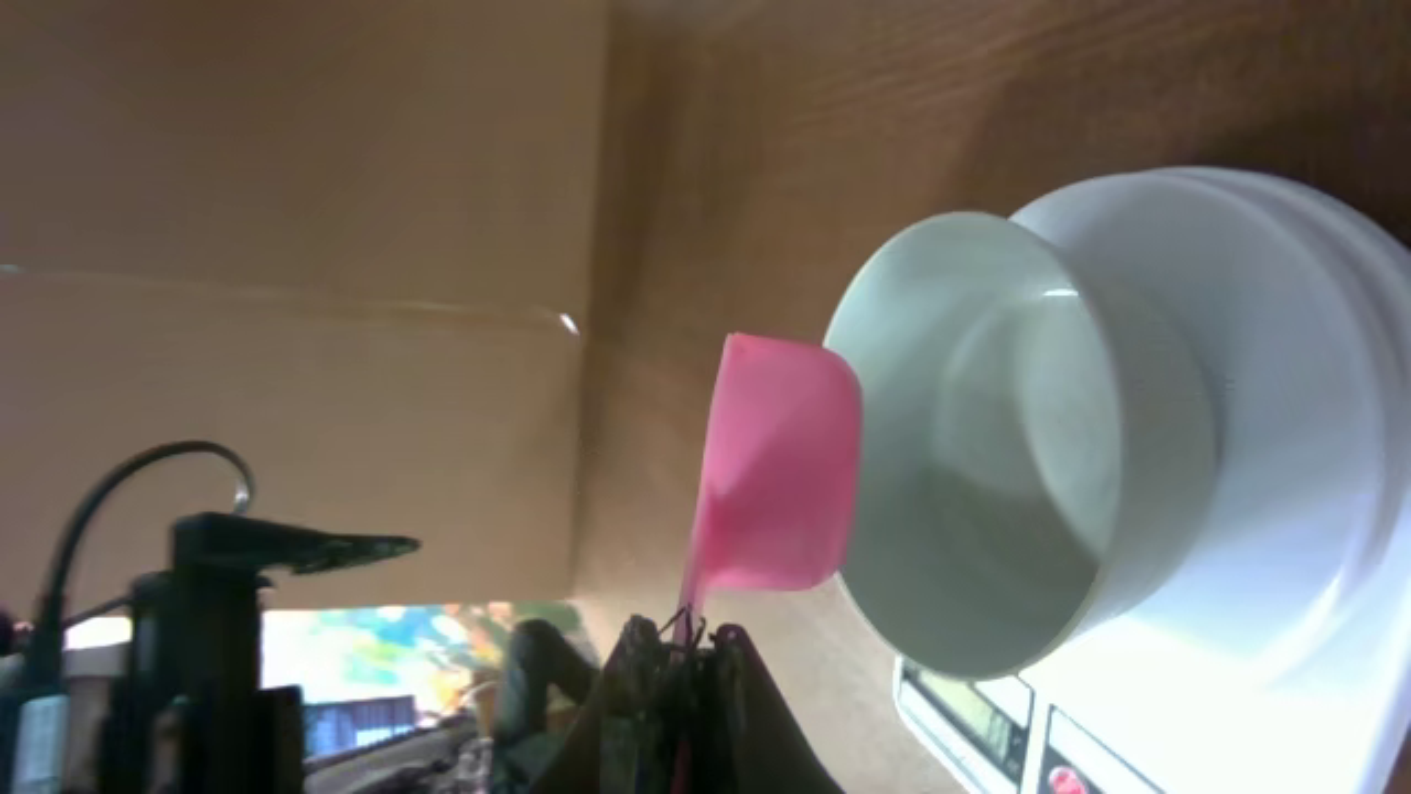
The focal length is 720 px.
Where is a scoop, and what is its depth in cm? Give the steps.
Position in the image: (777, 497)
Edges: (761, 590), (800, 344)
Span in the image = sqrt((800 - 761)^2 + (590 - 344)^2) = 249 px
Real span ≈ 3.9 cm
Depth = focal length * real span / span in the image = 720 * 3.9 / 249 = 11.3 cm
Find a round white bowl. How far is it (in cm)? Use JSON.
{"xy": [1041, 444], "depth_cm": 20.7}
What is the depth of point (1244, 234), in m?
0.160
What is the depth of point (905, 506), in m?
0.239
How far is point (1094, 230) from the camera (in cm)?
19.3
